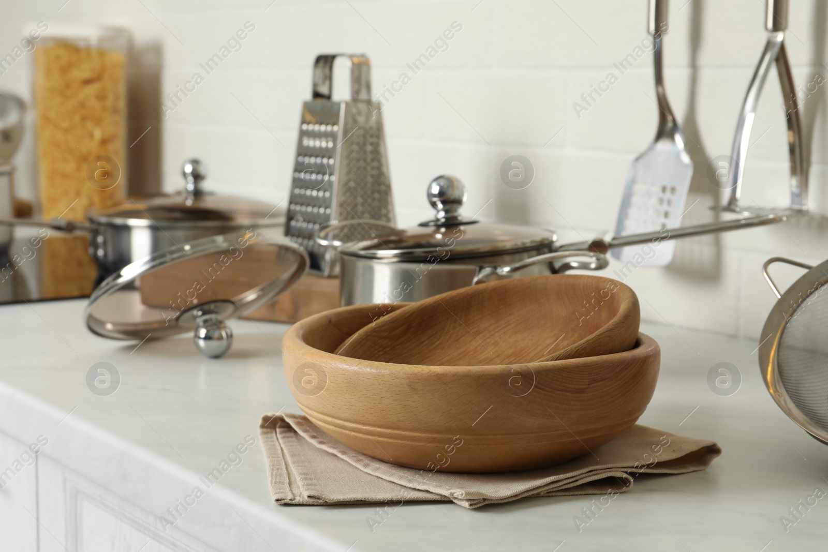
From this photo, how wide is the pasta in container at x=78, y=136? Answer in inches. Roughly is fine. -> Maybe 4 inches.
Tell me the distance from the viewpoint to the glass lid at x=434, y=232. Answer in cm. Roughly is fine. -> Roughly 99 centimeters from the viewpoint.
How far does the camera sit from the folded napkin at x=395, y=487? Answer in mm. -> About 745 millimeters.
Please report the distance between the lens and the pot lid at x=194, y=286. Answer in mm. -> 1075 millimeters or so.
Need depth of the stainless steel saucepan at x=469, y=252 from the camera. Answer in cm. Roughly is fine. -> Its depth is about 96 centimeters.
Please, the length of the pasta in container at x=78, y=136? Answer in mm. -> 318 millimeters.
